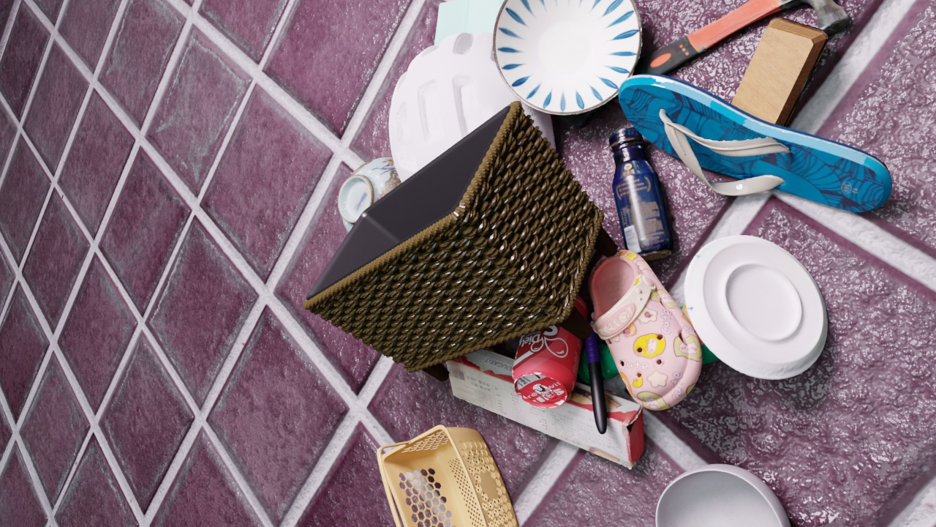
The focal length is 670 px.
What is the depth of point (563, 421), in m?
0.831
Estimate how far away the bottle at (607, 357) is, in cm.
76.7
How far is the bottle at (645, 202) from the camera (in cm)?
80.3
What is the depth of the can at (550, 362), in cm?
81.1
